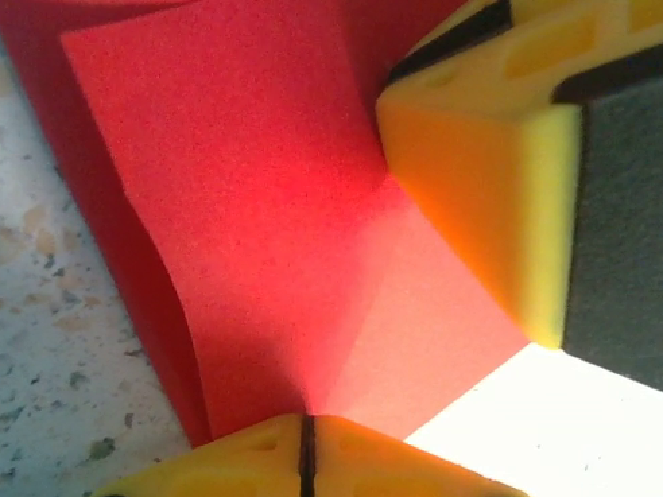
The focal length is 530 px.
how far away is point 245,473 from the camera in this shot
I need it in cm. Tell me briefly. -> 6.8 centimeters or so.
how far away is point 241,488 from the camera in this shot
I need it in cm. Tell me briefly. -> 6.9 centimeters or so.
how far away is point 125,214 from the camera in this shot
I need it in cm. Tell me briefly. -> 6.6 centimeters or so.
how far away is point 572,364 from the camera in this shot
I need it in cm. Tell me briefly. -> 14.7 centimeters or so.
